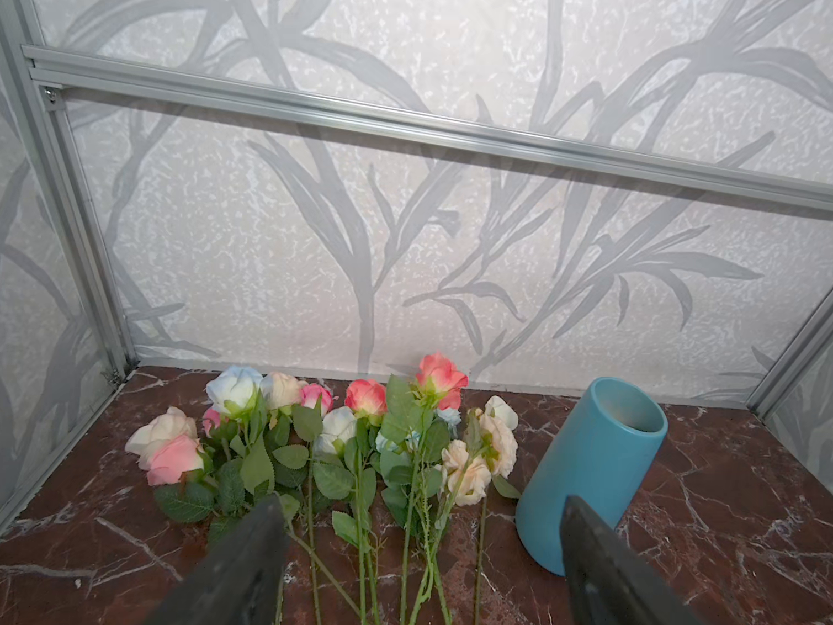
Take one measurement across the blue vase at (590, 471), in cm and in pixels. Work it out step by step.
Real span ≈ 21.9 cm
Edges: (538, 562), (639, 389)
Span in the image = √((639 - 538)² + (562 - 389)²) = 200 px
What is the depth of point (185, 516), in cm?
38.7
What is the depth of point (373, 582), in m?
0.384
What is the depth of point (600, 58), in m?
0.464
